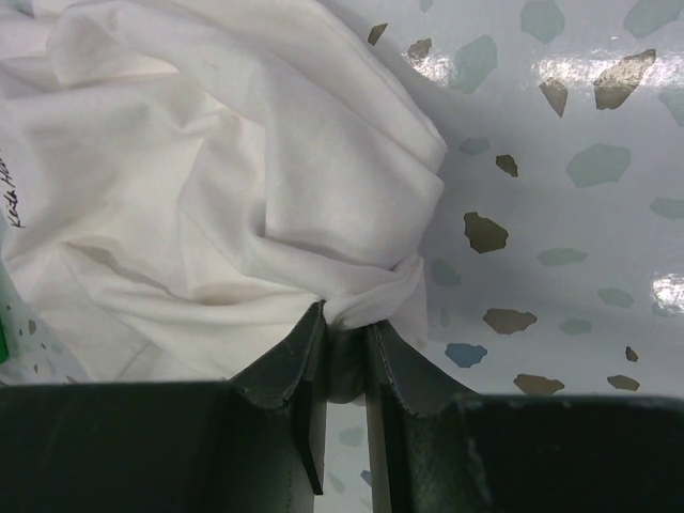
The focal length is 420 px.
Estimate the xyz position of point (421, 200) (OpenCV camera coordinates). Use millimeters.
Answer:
(26, -23, 155)

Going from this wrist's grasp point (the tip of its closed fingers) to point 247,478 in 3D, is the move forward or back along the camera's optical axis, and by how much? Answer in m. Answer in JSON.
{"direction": "back", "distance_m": 0.105}

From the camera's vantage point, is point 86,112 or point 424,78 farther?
point 86,112

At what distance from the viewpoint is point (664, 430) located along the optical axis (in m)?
0.03

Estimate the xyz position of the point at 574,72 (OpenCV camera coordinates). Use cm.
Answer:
(7.6, -6.5, 14.2)

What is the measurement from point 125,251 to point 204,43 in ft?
0.49

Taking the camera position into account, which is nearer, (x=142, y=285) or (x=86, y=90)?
(x=86, y=90)

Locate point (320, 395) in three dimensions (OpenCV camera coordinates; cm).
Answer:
(-0.6, 2.8, 8.9)

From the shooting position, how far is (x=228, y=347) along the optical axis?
0.753ft

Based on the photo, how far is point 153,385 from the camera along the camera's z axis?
0.03 metres

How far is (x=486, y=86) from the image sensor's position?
0.16m

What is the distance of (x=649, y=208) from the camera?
0.465ft

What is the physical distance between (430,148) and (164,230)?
16.4 centimetres

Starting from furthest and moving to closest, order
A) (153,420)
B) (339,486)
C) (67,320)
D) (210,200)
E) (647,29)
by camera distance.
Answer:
(67,320)
(339,486)
(210,200)
(647,29)
(153,420)

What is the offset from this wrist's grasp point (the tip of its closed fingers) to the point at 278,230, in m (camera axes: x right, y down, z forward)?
(-0.025, -0.030, 0.003)

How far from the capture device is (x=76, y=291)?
30.3cm

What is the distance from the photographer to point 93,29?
0.657 ft

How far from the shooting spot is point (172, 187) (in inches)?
9.09

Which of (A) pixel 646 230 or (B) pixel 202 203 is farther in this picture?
(B) pixel 202 203

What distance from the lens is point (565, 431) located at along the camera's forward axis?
31 millimetres

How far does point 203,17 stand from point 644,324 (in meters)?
0.22

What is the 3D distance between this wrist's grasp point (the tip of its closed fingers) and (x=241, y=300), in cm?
8.5

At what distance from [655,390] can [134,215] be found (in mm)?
275

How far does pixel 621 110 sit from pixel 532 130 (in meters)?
0.03

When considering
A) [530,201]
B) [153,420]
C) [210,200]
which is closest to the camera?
[153,420]

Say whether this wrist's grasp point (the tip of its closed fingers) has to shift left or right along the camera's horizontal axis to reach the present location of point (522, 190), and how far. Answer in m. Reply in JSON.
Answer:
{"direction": "right", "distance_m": 0.067}

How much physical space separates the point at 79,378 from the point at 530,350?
401mm
